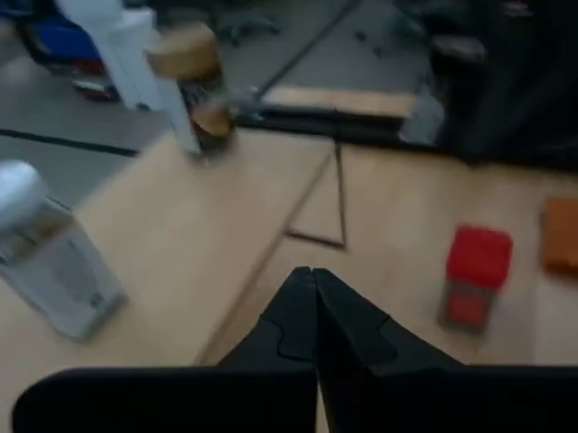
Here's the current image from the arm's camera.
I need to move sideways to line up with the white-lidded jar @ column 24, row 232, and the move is 13.5 centimetres to the left.
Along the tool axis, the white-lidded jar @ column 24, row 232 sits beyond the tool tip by 7.9 centimetres.
